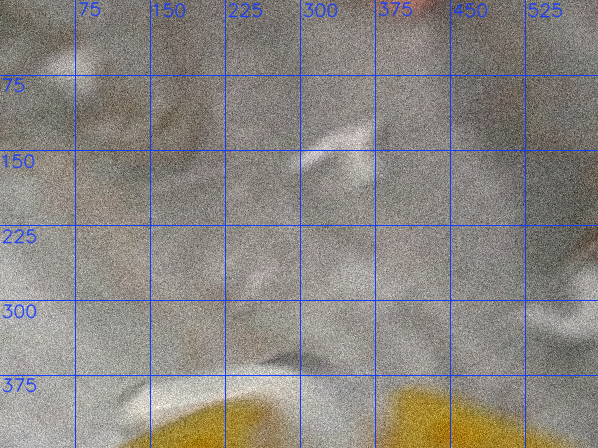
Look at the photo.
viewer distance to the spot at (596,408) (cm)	27
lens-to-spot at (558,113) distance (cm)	30
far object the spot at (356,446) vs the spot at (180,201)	spot at (180,201)
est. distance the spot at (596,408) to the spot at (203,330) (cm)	13
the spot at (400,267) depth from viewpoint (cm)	28
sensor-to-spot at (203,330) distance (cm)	28
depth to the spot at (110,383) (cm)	28
